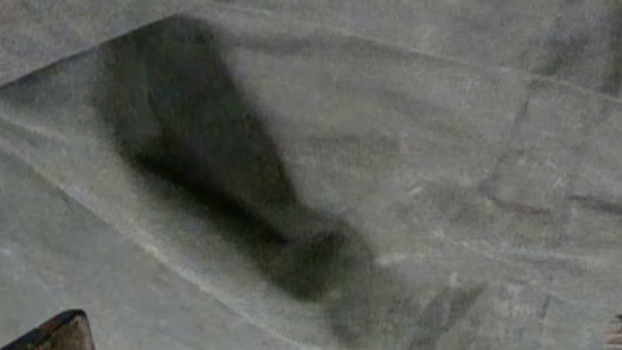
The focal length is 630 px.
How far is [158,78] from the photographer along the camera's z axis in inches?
7.14

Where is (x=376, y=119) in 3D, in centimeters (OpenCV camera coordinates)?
(1.8, -1.5, 16.9)

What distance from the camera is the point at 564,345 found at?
0.196 metres

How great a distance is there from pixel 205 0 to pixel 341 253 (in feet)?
0.292

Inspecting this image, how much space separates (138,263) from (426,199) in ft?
0.353

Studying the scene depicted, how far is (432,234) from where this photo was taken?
187 millimetres

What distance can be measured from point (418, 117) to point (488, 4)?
36 millimetres

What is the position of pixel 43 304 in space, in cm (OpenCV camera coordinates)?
(-10.1, 4.8, 25.4)

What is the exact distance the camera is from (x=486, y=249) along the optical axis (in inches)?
7.24

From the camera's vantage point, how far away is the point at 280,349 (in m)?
0.234

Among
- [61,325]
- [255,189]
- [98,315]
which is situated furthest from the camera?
[98,315]

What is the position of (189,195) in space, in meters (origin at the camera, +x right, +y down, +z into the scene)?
(-0.036, 0.006, 0.196)

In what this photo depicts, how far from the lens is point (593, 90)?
0.144 meters

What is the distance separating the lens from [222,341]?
239 millimetres

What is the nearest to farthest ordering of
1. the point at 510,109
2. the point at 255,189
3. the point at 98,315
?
the point at 510,109, the point at 255,189, the point at 98,315

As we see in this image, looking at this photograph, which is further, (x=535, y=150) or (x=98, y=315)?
(x=98, y=315)

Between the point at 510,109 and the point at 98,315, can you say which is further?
the point at 98,315

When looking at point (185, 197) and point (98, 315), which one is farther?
point (98, 315)

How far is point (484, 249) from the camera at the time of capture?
0.184 metres

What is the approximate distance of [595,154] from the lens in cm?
15.4

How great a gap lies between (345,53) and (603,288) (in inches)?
3.97

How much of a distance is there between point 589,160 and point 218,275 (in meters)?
0.116

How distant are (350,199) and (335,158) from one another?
15 millimetres
